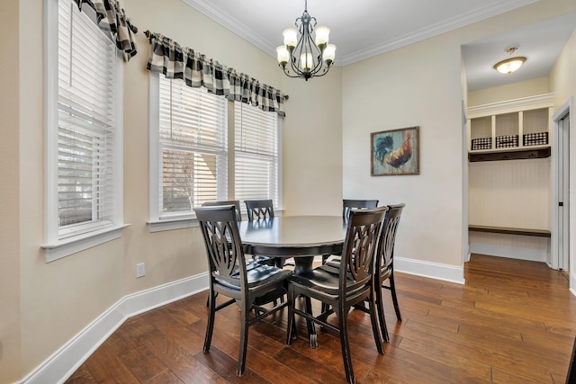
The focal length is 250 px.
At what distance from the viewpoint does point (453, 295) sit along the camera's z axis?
8.73 feet

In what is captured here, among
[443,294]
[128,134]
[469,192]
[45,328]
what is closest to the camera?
[45,328]

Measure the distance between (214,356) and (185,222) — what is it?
1.37 meters

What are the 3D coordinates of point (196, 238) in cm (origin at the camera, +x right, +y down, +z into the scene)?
(-101, 52, 278)

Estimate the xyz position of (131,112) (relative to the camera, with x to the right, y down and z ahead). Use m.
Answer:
(-1.38, -0.70, 2.22)

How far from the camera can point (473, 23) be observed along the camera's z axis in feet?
9.77

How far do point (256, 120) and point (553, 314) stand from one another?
12.2 feet

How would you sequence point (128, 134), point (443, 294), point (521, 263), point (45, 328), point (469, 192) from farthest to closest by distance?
point (469, 192) → point (521, 263) → point (443, 294) → point (128, 134) → point (45, 328)

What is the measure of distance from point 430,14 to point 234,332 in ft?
13.0

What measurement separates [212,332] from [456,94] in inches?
143

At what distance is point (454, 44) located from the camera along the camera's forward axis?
3.10 m

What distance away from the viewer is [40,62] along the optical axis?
1.37 meters

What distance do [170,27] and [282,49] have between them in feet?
3.86

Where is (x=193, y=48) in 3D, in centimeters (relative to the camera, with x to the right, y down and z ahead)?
(-102, -157, 273)

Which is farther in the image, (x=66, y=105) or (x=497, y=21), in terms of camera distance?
(x=497, y=21)

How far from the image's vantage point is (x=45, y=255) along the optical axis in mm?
1386

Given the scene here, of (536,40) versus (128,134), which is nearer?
(128,134)

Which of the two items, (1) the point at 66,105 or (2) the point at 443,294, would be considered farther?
(2) the point at 443,294

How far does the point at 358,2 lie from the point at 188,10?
1.85 m

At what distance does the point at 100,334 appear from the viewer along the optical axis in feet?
6.01

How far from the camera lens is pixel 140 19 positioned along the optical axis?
228cm

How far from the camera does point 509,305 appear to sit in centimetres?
241

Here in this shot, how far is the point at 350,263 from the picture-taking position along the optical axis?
5.02 ft
